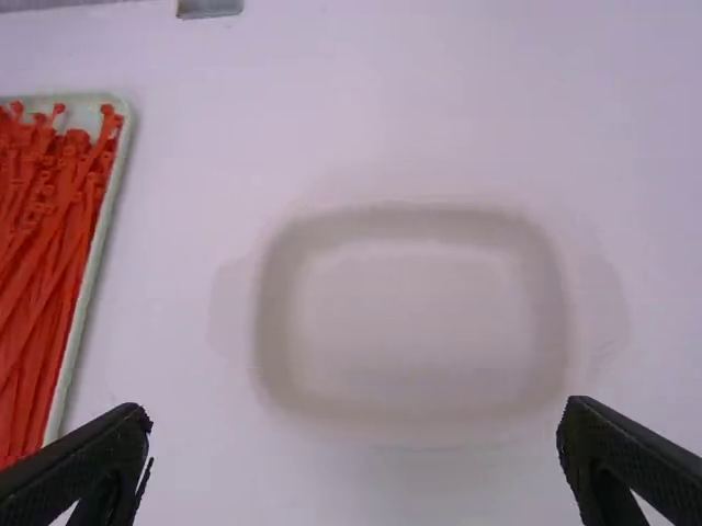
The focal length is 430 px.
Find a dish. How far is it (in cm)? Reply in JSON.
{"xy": [412, 214], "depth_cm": 27.7}
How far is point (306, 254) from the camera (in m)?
0.292
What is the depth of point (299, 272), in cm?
29.2
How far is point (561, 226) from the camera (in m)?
0.292
